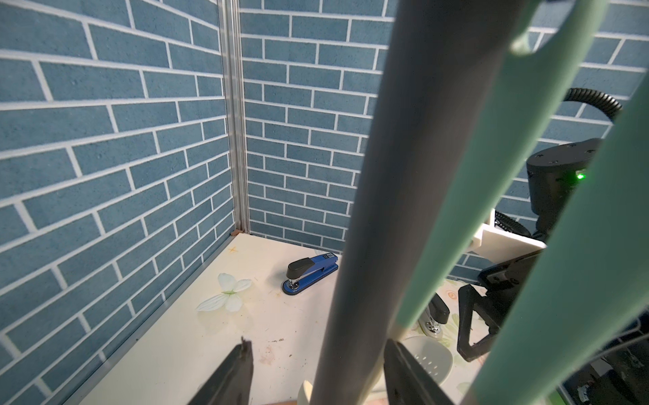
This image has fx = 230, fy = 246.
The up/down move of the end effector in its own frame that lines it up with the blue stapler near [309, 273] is 10.2 inches down.
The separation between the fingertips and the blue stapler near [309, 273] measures 17.2 inches.
